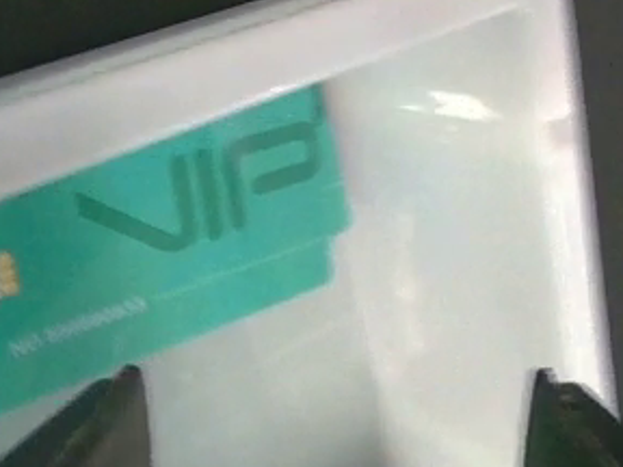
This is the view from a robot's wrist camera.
The distance from the camera to the spot at pixel (407, 161) is 18.6 cm.
The distance from the camera to the spot at pixel (444, 156) is 17.5 cm.
The distance from the camera to the spot at pixel (182, 273) is 18.6 cm.
